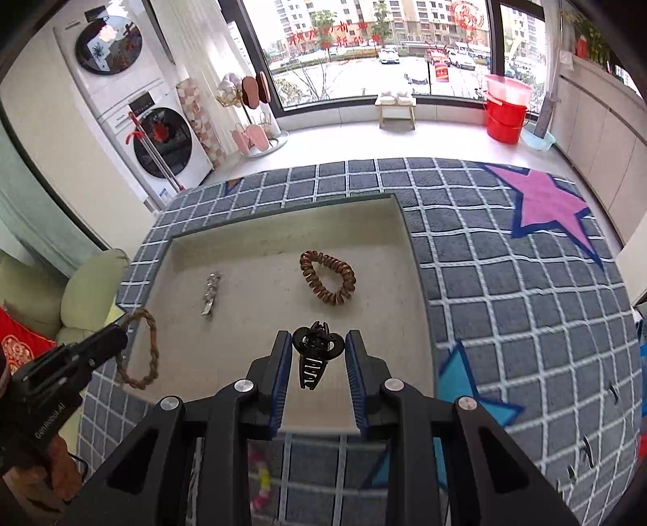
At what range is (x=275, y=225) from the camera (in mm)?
266

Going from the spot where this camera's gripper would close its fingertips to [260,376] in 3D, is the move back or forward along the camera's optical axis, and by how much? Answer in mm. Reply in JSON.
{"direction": "back", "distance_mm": 48}

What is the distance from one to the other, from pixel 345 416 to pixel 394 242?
165 millimetres

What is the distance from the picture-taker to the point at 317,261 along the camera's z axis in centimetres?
24.4

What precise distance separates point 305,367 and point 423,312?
0.096 m

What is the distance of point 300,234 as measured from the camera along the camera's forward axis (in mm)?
265

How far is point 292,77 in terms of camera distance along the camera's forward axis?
56.04 inches

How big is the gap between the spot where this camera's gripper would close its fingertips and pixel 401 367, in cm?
8.4

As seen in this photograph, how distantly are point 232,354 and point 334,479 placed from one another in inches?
5.52

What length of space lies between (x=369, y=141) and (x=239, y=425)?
1653 millimetres

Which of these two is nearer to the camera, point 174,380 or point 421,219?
point 174,380

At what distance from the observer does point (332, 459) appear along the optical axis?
14.7 centimetres

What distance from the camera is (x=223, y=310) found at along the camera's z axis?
242mm

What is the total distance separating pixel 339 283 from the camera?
224 mm

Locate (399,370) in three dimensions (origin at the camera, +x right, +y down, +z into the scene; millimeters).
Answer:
(63, 71, 172)

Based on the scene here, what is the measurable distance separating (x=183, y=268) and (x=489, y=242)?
0.366 metres

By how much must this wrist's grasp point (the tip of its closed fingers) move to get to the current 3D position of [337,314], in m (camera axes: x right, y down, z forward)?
(0.017, -0.004, 0.081)

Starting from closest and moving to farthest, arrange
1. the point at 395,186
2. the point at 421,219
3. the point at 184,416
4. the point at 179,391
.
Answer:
the point at 184,416, the point at 179,391, the point at 421,219, the point at 395,186

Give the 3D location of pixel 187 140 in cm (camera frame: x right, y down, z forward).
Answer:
(-89.2, -94.2, 136.5)

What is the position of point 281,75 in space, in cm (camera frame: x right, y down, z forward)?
(-26.8, -151.6, 141.1)

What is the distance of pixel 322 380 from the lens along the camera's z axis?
18.2 cm

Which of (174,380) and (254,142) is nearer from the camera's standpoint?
(174,380)

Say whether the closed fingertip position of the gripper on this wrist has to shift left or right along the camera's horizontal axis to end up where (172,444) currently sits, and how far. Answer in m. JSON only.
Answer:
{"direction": "left", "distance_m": 0.039}

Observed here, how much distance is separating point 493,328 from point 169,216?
1.636 feet

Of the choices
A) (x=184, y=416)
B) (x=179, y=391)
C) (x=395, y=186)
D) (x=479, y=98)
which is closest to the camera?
(x=184, y=416)

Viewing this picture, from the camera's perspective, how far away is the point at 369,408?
0.220 feet
